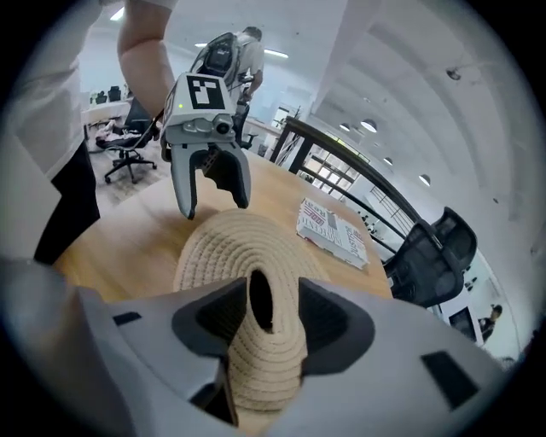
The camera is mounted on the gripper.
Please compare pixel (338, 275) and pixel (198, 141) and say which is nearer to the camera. The nearer to the camera, of pixel (338, 275) and pixel (198, 141), is pixel (198, 141).
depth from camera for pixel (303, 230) Measured from the camera, pixel (303, 230) is 37.7 cm away.
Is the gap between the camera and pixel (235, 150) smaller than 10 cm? no
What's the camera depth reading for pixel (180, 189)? Pixel (180, 189) appears at a camera distance of 13.9 cm.
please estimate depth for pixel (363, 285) Pixel (363, 285) appears at a camera distance of 33.8 cm.
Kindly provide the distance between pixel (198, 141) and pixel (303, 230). The distance of pixel (198, 141) from pixel (303, 230) is about 33.3 cm.
